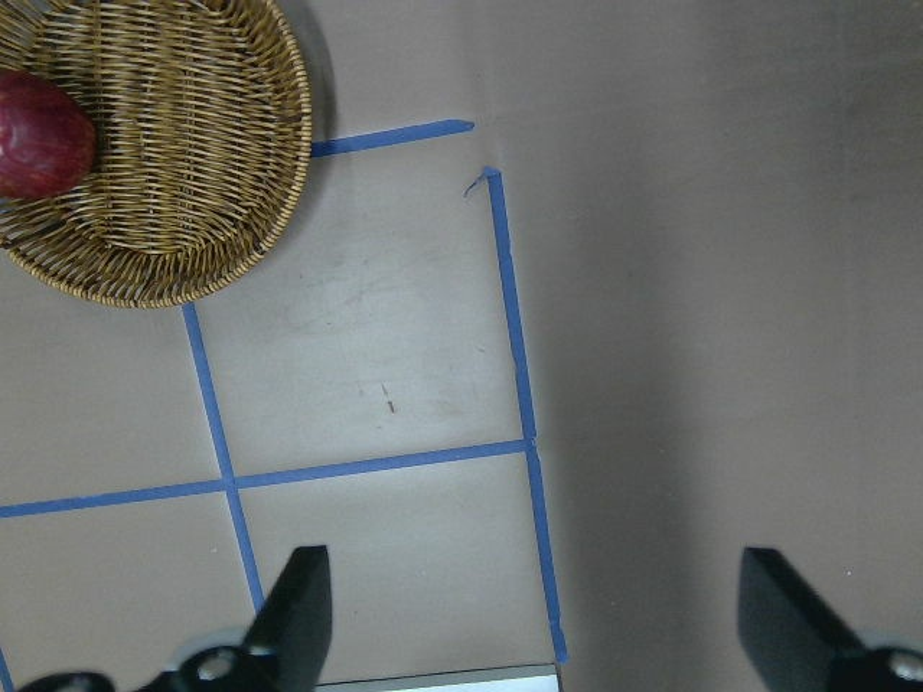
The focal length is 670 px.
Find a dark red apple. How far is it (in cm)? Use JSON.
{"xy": [46, 133], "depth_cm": 42.0}
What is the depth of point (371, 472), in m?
0.515
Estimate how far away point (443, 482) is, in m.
0.514
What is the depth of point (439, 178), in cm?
46.7
